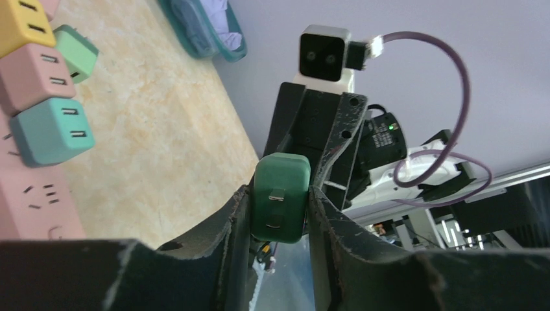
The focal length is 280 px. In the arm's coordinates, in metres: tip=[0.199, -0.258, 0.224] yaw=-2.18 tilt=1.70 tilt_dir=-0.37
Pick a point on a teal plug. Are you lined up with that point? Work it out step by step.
Teal plug: pixel (50, 126)
Going straight down, the gripper lands at: (25, 295)
Offset right in the picture ≈ -0.083 m (as if seen from straight overhead; perspective puts the point's pixel right of the landing spot)
Offset up in the picture ≈ 0.063 m
Picture right, in the arm's axes = (cos(yaw), sin(yaw)) = (cos(-2.18), sin(-2.18)) = (-0.572, -0.820)
Picture up, in the arm's axes = (-sin(yaw), cos(yaw)) = (0.820, -0.572)
Move = offset right × picture right + offset up × picture up = -0.083 × (-0.572, -0.820) + 0.063 × (0.820, -0.572) = (0.099, 0.032) m
Target = tip + move = (0.199, -0.258) + (0.099, 0.032) = (0.298, -0.226) m
Length of the move = √(0.099² + 0.032²) = 0.104 m
Lined up (within 0.02 m)? 0.104 ≥ 0.02, so no
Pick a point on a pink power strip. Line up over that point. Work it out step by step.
Pink power strip: pixel (39, 215)
Going straight down, the gripper lands at: (25, 295)
Offset right in the picture ≈ -0.039 m (as if seen from straight overhead; perspective puts the point's pixel right of the landing spot)
Offset up in the picture ≈ 0.033 m
Picture right, in the arm's axes = (cos(yaw), sin(yaw)) = (cos(-2.18), sin(-2.18)) = (-0.572, -0.820)
Picture up, in the arm's axes = (-sin(yaw), cos(yaw)) = (0.820, -0.572)
Move = offset right × picture right + offset up × picture up = -0.039 × (-0.572, -0.820) + 0.033 × (0.820, -0.572) = (0.049, 0.013) m
Target = tip + move = (0.199, -0.258) + (0.049, 0.013) = (0.248, -0.245) m
Length of the move = √(0.049² + 0.013²) = 0.051 m
Lined up already (within 0.02 m)? 0.051 ≥ 0.02, so no
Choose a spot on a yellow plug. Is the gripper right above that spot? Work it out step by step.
Yellow plug: pixel (25, 28)
Going straight down, the gripper lands at: (25, 295)
Offset right in the picture ≈ -0.143 m
Offset up in the picture ≈ 0.104 m
Picture right, in the arm's axes = (cos(yaw), sin(yaw)) = (cos(-2.18), sin(-2.18)) = (-0.572, -0.820)
Picture up, in the arm's axes = (-sin(yaw), cos(yaw)) = (0.820, -0.572)
Move = offset right × picture right + offset up × picture up = -0.143 × (-0.572, -0.820) + 0.104 × (0.820, -0.572) = (0.167, 0.058) m
Target = tip + move = (0.199, -0.258) + (0.167, 0.058) = (0.366, -0.200) m
Length of the move = √(0.167² + 0.058²) = 0.177 m
Lined up (within 0.02 m)? 0.177 ≥ 0.02, so no
